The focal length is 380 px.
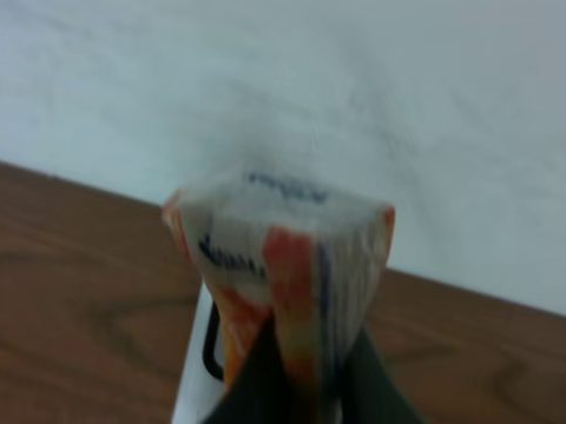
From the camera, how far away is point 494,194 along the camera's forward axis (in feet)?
0.902

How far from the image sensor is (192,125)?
0.261 metres

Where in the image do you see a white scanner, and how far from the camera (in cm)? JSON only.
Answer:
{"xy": [195, 368], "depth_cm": 21.0}

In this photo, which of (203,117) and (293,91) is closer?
(293,91)

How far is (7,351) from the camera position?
252 millimetres

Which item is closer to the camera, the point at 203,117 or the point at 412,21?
the point at 412,21

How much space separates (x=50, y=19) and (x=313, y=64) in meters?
0.147

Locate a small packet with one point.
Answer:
(285, 259)

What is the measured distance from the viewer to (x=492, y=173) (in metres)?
0.260

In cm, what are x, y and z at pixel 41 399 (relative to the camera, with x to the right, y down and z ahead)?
(-14.7, 11.5, 24.1)

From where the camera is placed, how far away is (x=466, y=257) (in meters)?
0.339

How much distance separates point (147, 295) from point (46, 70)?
6.51 inches

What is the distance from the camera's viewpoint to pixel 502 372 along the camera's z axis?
0.333m

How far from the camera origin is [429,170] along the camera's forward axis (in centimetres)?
26.5

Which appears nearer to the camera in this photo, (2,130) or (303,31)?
(303,31)

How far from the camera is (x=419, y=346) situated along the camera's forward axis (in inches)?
12.89

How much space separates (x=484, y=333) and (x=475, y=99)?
0.790ft

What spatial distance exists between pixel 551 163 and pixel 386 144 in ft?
0.371

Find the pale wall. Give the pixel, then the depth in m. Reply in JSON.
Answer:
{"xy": [465, 118], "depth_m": 0.229}

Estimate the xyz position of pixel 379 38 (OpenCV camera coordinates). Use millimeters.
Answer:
(51, -92, 200)
